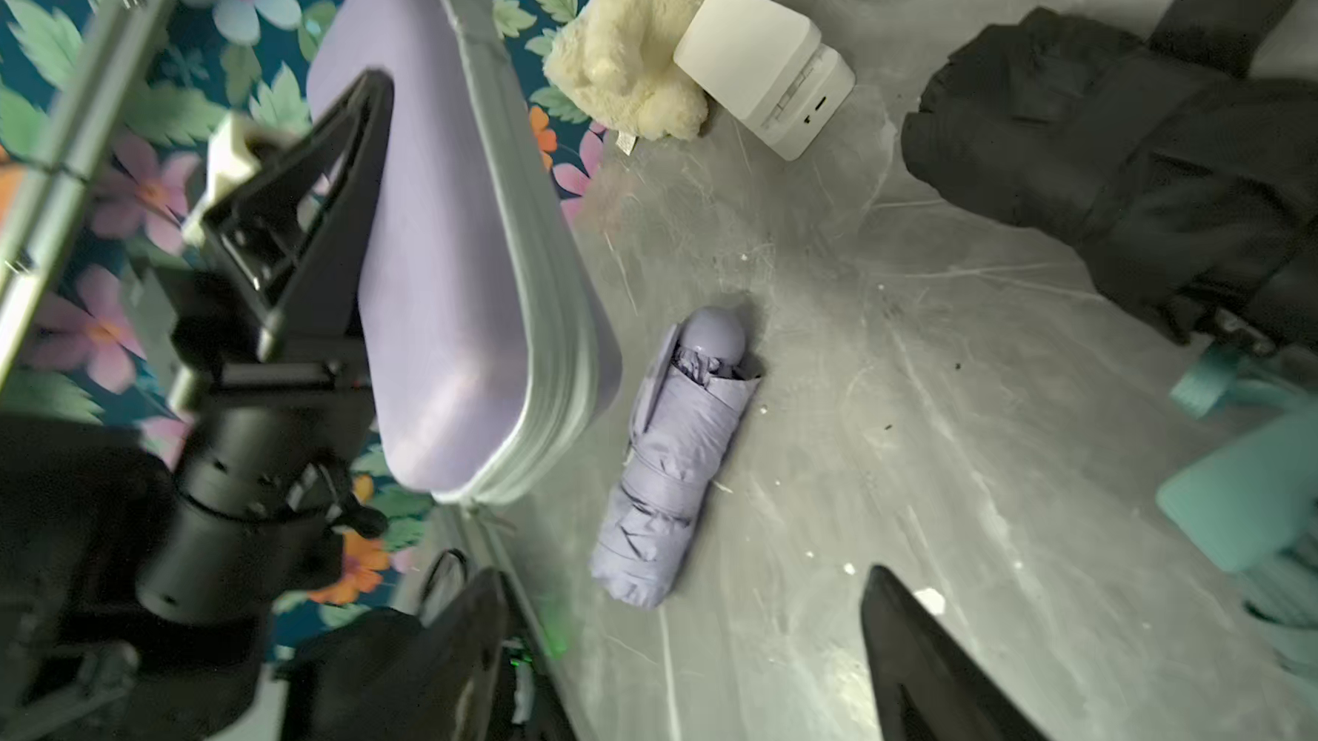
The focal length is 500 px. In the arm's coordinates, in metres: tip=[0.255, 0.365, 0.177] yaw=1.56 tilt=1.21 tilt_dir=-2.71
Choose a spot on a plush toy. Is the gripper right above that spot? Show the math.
Plush toy: at (641, 31)
Where the gripper would land: (997, 615)
Gap right in the image ≈ -0.109 m
Gap up in the image ≈ 0.375 m
Image right, in the arm's axes = (cos(yaw), sin(yaw)) = (cos(1.56), sin(1.56)) = (0.011, 1.000)
Image up, in the arm's axes = (-sin(yaw), cos(yaw)) = (-1.000, 0.011)
Move = gap right × image right + gap up × image up = -0.109 × (0.011, 1.000) + 0.375 × (-1.000, 0.011) = (-0.376, -0.105) m
New position = tip + move = (0.255, 0.365) + (-0.376, -0.105) = (-0.121, 0.260) m
Distance to move = √((-0.376)² + (-0.105)²) = 0.390 m
Lined up (within 0.02 m)? 0.390 ≥ 0.02, so no
